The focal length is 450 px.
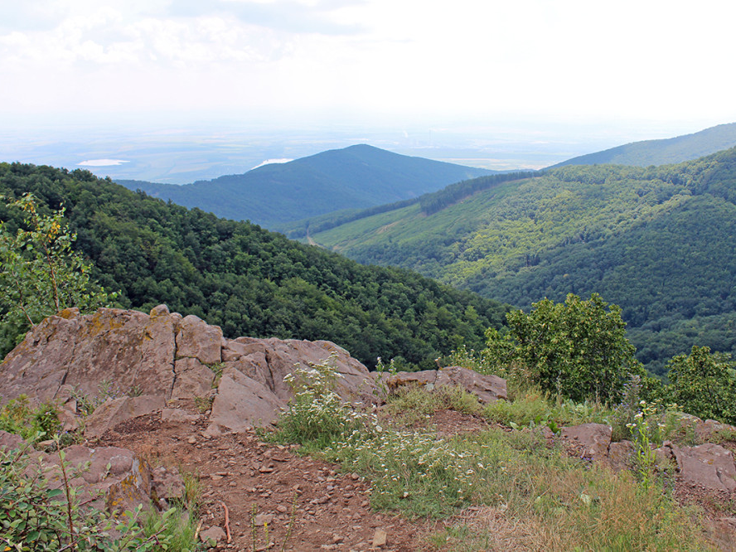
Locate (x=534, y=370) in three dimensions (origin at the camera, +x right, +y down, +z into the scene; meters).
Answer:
(3.99, 2.26, 10.88)

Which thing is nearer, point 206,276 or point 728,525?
point 728,525

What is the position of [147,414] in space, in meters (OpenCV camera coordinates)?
(-3.18, 2.00, 6.49)

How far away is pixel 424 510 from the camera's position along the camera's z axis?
414 cm

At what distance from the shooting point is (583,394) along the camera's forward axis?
10.9 m

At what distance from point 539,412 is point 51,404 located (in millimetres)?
7225

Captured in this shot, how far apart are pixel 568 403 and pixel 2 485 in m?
8.13

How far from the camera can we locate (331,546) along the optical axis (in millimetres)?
3734

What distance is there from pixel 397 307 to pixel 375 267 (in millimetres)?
7100

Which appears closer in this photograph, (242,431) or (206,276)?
(242,431)

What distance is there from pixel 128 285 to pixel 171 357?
679 inches

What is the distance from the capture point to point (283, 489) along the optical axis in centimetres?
465

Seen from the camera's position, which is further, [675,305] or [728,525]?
[675,305]

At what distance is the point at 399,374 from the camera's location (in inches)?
364

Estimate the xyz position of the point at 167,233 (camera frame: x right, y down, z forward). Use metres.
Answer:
(-13.76, -2.92, 31.03)

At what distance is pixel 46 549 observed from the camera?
2536 millimetres

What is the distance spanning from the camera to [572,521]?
3.75 meters

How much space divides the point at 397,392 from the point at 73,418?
4.99m

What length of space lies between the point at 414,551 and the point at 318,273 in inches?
1307

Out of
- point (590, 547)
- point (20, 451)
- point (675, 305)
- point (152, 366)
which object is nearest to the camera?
point (20, 451)

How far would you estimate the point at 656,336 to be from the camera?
199 ft

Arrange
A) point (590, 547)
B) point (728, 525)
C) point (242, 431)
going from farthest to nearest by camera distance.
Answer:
point (242, 431) > point (728, 525) > point (590, 547)

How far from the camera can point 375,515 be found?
13.7ft
